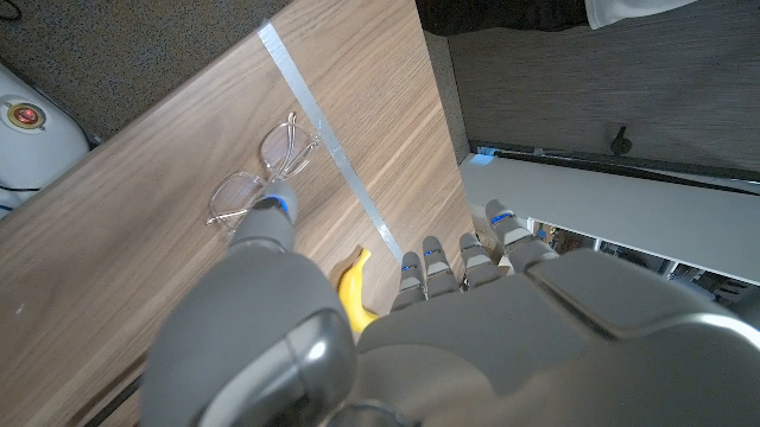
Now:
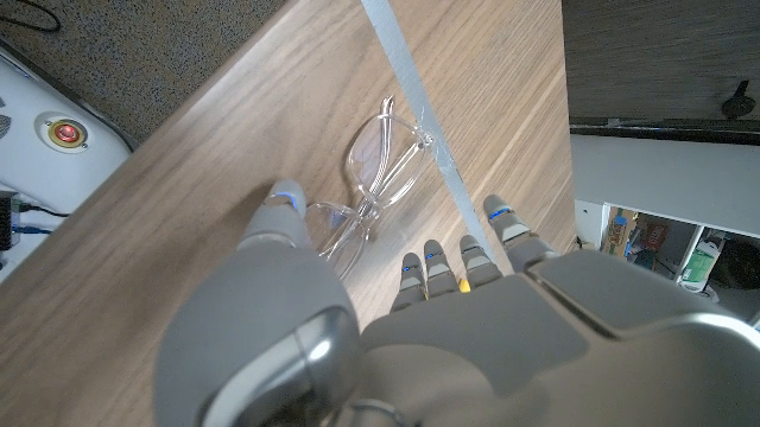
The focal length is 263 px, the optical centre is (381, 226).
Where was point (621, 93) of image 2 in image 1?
[542, 127]
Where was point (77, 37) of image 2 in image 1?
[36, 27]
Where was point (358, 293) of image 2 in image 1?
hidden
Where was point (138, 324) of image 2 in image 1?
[114, 233]
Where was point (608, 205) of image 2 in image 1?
[532, 220]
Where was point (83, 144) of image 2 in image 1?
[41, 126]
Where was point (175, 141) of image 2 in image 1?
[147, 125]
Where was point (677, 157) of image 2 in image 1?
[582, 182]
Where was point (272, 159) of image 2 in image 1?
[209, 142]
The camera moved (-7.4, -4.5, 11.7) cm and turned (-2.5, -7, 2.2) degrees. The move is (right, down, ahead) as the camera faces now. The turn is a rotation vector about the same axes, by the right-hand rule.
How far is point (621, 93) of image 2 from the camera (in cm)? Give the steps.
In image 1: (542, 127)
Lens distortion: small, but non-square pixels can throw off triangulation
Estimated depth ≈ 137.3 cm
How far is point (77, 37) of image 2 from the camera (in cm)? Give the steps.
In image 1: (36, 27)
Lens distortion: small, but non-square pixels can throw off triangulation
Estimated depth ≈ 63.2 cm
